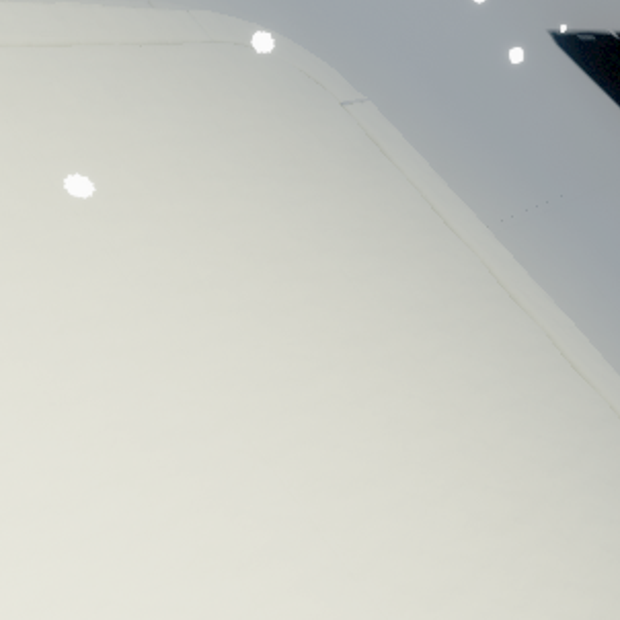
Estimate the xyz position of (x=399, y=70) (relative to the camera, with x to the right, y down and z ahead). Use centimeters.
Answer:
(91, -234, 675)

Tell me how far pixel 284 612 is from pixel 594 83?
30.6ft

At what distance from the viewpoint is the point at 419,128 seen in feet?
20.4

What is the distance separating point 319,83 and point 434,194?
4.10ft

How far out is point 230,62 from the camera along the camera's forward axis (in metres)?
4.87

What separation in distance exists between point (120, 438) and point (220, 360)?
2.13 feet

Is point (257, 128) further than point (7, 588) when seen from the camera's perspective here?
Yes

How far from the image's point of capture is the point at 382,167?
4.94 metres

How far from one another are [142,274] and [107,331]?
411mm

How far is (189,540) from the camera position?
2554 mm

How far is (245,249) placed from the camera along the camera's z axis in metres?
3.75

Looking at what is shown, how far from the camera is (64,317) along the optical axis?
296cm

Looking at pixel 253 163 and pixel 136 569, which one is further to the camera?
pixel 253 163

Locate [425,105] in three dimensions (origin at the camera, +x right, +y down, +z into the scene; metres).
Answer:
(1.15, -1.96, 6.56)

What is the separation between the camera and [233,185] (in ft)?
13.2

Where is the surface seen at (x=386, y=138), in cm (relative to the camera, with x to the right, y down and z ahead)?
(61, -129, 518)

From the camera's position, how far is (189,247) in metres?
3.55

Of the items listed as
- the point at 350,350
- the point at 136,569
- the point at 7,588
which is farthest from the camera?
the point at 350,350

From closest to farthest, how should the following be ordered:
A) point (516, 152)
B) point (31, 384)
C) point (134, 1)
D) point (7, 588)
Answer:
point (7, 588), point (31, 384), point (134, 1), point (516, 152)

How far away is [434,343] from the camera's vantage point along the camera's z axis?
3.94 metres

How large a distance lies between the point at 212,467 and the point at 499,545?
1.53 metres

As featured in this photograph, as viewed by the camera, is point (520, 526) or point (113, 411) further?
point (520, 526)

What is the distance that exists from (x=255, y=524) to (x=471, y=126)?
523 centimetres
